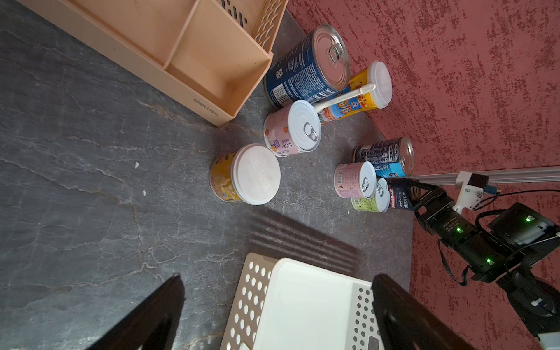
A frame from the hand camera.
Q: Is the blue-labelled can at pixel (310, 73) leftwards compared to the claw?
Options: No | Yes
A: No
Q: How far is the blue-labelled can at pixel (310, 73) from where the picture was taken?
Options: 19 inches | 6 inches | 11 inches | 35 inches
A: 11 inches
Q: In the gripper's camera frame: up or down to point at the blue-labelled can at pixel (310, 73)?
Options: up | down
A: up
